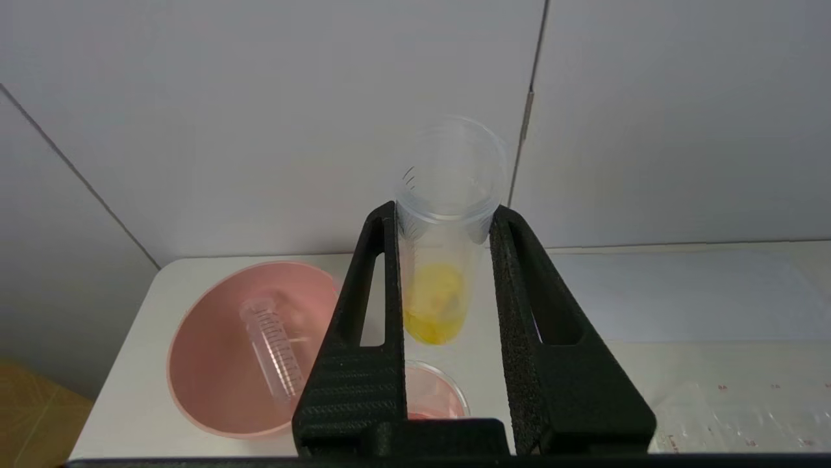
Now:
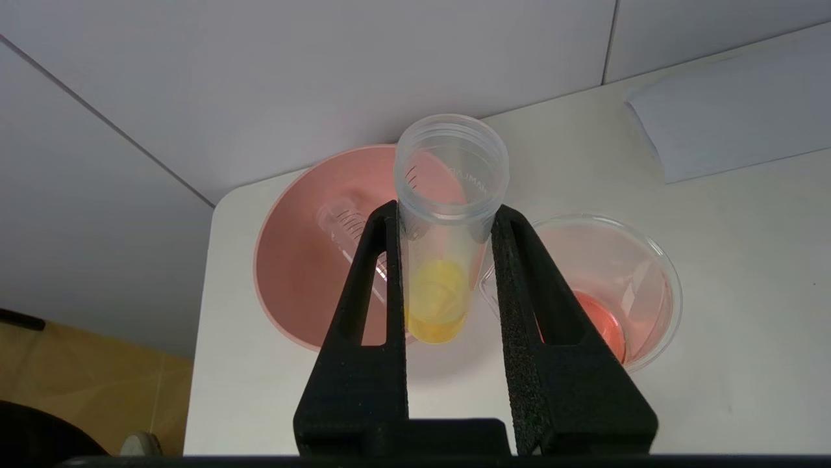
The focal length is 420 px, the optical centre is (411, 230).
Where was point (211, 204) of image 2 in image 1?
[157, 266]
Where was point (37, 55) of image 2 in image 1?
[49, 137]
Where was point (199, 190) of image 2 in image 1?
[147, 249]
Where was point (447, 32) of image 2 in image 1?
[379, 189]
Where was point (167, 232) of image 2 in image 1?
[107, 280]
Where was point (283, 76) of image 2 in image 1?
[244, 190]
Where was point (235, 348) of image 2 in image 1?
[133, 408]
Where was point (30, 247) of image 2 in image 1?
out of view
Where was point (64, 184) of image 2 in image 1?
[26, 225]
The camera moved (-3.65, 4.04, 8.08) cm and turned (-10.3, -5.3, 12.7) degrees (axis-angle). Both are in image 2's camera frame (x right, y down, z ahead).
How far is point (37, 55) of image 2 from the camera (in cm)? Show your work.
Same point in image 1: (49, 137)
Lens distortion: small
With the camera's turn undone = (49, 137) rotated by (10.3, 5.3, -12.7) degrees = (81, 142)
Shift in y = 142 − 55 = 87 px
Pixels from centre = 142 − 230 = -88 px
Depth = (focal length × move down − pixels from centre × move ahead) / shift = (420 × 4.04 − (-88) × 8.08) / 87 = (1696.8 − (-711.04)) / 87 = 2407.84 / 87 = 27.7 cm
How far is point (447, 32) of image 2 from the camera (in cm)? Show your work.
Same point in image 1: (379, 189)
Lens distortion: small
With the camera's turn undone = (379, 189) rotated by (10.3, 5.3, -12.7) degrees = (400, 116)
Shift in y = 116 − 32 = 84 px
Pixels from centre = 116 − 230 = -114 px
Depth = (focal length × move down − pixels from centre × move ahead) / shift = (420 × 4.04 − (-114) × 8.08) / 84 = (1696.8 − (-921.12)) / 84 = 2617.92 / 84 = 31.2 cm
